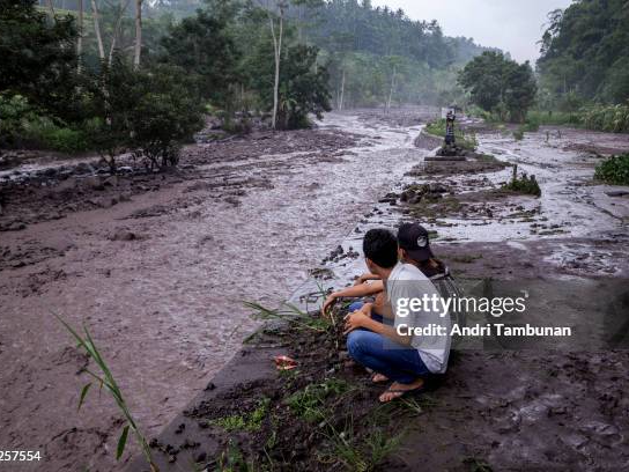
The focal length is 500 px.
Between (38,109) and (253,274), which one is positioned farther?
(38,109)

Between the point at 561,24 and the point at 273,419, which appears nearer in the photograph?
the point at 273,419

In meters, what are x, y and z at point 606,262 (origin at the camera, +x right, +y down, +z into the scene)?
(4.28, 0.38, 7.23)

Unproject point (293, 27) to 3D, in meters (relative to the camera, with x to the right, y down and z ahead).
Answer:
(-2.01, -19.64, 46.74)

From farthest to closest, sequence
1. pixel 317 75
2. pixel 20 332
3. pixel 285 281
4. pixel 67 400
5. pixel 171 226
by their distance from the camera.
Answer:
1. pixel 317 75
2. pixel 171 226
3. pixel 285 281
4. pixel 20 332
5. pixel 67 400

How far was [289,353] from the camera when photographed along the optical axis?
16.9 feet

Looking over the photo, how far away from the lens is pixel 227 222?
38.4ft

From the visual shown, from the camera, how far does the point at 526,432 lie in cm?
346

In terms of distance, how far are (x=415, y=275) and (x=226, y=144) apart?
2968 centimetres

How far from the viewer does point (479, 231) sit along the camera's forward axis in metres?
9.53

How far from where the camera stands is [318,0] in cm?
5822

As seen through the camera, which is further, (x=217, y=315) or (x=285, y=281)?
(x=285, y=281)

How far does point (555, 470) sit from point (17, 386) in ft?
15.8

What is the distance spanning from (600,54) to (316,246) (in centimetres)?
5936

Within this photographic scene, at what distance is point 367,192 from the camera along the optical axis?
15423 millimetres

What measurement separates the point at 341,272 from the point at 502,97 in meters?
49.1

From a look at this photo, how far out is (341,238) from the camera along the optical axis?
393 inches

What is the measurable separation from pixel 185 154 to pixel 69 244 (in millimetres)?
16576

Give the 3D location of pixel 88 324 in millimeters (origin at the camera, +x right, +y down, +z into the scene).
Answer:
(-2850, 1115, 6285)

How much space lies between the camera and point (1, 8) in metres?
14.5

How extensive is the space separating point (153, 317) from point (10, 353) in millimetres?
1583

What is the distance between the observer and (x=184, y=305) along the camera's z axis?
677cm

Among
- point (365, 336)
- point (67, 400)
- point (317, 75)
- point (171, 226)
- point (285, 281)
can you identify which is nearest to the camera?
point (365, 336)
